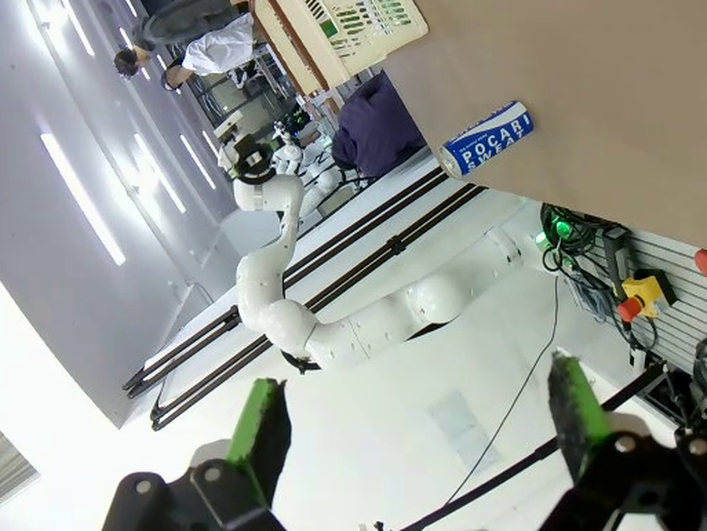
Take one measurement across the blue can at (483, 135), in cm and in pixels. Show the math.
Physical size ~ 5.1 cm
Endpoints: (476, 124), (497, 155)
Apparent size = sqrt((497 - 476)**2 + (155 - 124)**2) = 37 px
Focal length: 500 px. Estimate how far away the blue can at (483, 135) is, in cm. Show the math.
Distance from the camera = focal length * physical size / apparent size = 500 * 5.1 / 37 = 68.9 cm
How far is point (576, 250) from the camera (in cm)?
103.8
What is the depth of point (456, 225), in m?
1.761
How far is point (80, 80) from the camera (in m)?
3.950
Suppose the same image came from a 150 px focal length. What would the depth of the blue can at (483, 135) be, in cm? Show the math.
Distance from the camera = focal length * physical size / apparent size = 150 * 5.1 / 37 = 20.7 cm
